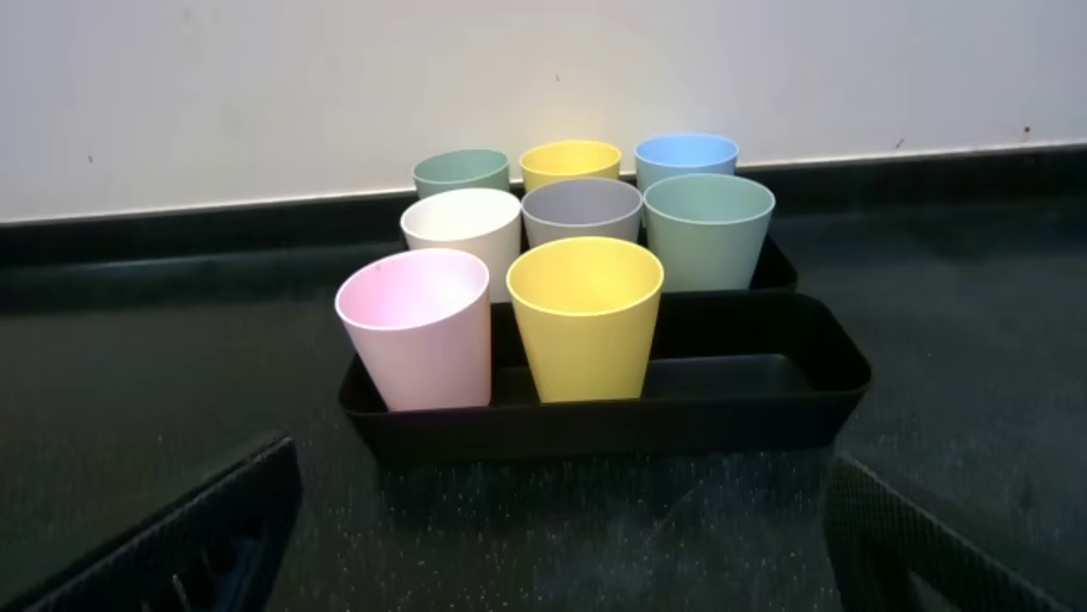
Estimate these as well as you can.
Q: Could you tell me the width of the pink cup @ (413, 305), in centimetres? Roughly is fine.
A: Around 7 centimetres across.
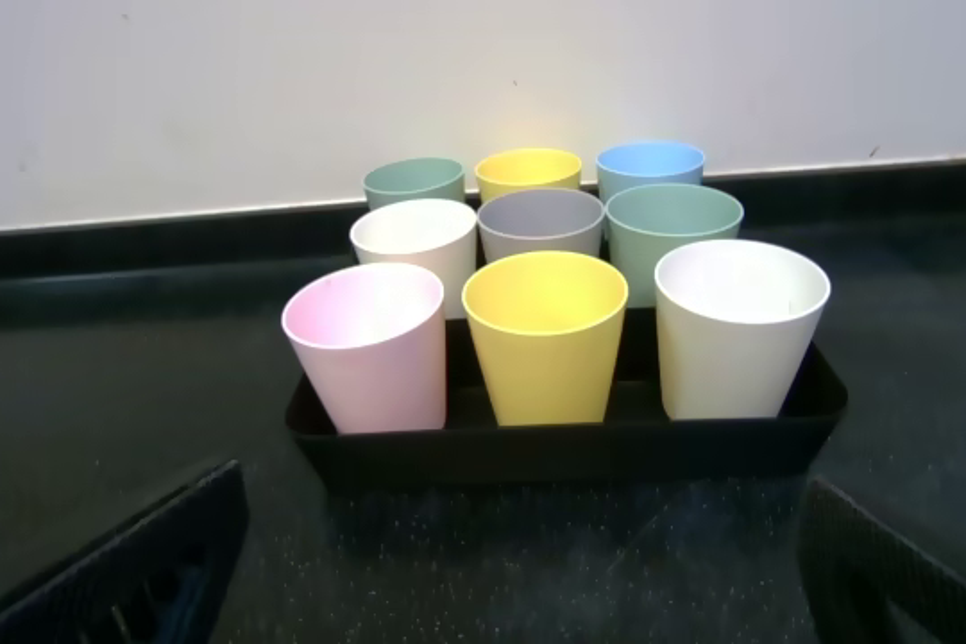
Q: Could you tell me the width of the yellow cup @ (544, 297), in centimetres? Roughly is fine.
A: Around 7 centimetres across.
